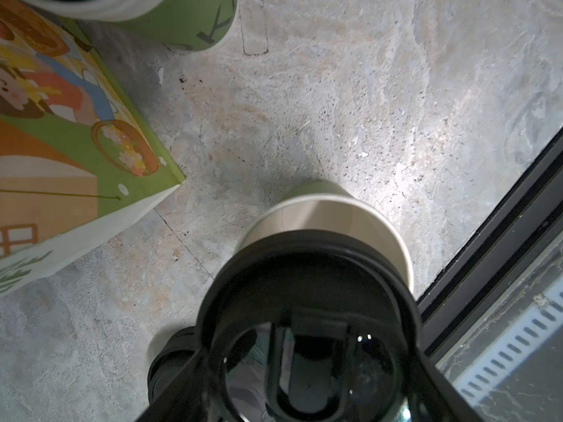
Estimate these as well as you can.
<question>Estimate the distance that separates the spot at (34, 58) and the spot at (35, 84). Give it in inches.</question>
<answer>0.8 in</answer>
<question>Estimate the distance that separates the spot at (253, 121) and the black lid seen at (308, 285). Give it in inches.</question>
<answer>6.4 in</answer>
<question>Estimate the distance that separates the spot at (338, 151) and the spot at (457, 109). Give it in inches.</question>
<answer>3.8 in</answer>
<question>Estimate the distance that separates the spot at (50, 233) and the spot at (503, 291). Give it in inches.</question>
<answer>13.0 in</answer>
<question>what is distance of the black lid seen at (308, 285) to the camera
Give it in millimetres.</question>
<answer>79 mm</answer>
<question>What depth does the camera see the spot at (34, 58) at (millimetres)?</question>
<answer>152 mm</answer>
